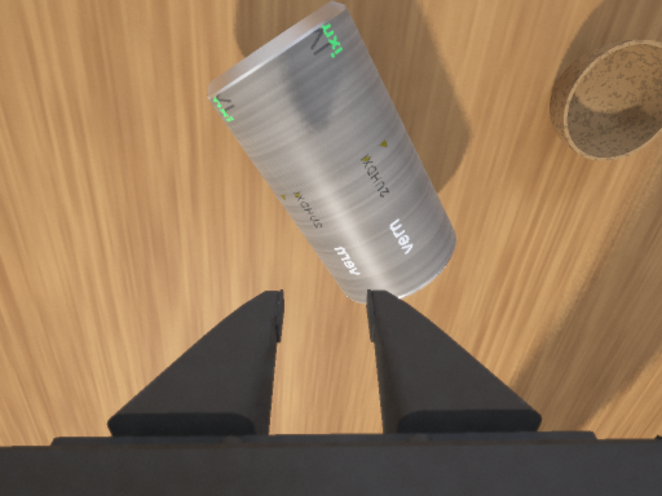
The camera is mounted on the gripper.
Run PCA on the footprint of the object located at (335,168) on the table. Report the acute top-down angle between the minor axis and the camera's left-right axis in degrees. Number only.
27
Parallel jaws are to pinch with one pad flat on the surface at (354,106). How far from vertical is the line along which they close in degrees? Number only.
34
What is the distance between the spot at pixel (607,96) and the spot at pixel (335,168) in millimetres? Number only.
155
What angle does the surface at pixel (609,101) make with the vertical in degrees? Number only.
90
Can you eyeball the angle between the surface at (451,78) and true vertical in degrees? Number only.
90
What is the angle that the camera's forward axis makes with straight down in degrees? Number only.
29
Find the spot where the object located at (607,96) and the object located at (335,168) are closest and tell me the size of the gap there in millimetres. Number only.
67
